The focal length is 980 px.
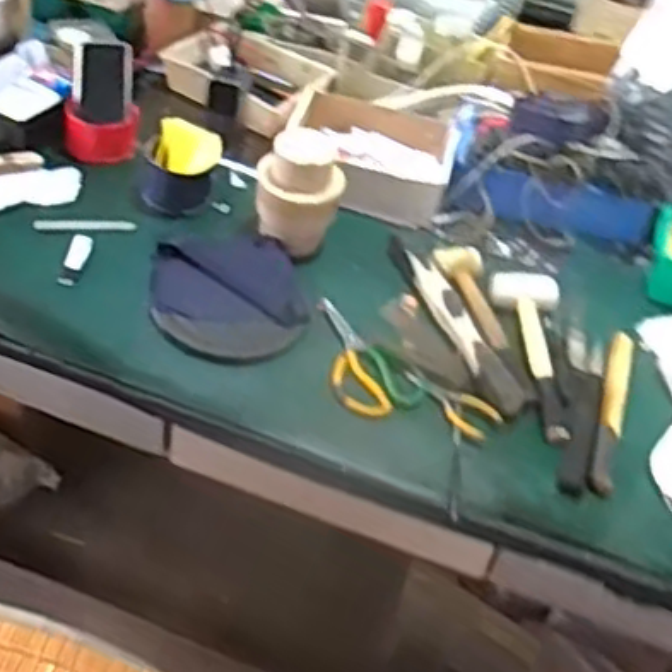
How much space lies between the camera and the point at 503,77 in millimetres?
1625

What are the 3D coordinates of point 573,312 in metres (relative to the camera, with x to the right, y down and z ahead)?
(0.315, -0.033, 1.338)

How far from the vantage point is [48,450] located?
1.802 metres

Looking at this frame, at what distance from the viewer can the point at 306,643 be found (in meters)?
1.818

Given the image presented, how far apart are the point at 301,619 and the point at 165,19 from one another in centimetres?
110.1

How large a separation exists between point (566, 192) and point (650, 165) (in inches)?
4.89

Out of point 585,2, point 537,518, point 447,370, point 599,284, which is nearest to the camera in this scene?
point 537,518

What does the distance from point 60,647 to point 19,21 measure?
3.220 feet

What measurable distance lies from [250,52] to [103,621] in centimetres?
98.5

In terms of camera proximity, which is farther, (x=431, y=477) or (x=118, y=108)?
(x=118, y=108)

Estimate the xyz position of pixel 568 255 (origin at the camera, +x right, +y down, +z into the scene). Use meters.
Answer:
(0.337, -0.119, 1.456)

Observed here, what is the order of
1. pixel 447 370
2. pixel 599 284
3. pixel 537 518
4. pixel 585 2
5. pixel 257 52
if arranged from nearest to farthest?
1. pixel 537 518
2. pixel 447 370
3. pixel 599 284
4. pixel 257 52
5. pixel 585 2

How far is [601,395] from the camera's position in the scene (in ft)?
3.984

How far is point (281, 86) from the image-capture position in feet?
5.215

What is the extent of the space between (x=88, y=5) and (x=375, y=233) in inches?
27.92

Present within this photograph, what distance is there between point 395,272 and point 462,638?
686 mm

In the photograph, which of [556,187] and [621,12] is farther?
[621,12]

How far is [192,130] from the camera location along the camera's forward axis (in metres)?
1.347

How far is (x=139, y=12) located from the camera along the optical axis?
166.2cm

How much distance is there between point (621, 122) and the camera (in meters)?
1.428

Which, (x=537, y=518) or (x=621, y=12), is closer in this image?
(x=537, y=518)

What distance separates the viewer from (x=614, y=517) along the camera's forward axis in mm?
1128

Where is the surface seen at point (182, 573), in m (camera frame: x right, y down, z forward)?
(-0.308, 0.473, 1.950)
